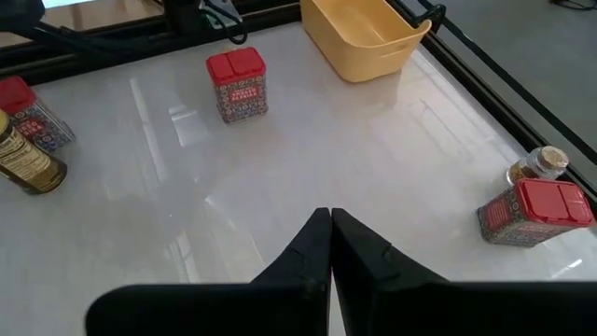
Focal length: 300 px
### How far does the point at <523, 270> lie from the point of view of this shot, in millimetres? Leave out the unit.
342

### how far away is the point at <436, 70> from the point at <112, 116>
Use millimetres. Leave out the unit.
504

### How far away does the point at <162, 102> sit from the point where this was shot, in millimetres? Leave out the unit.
438

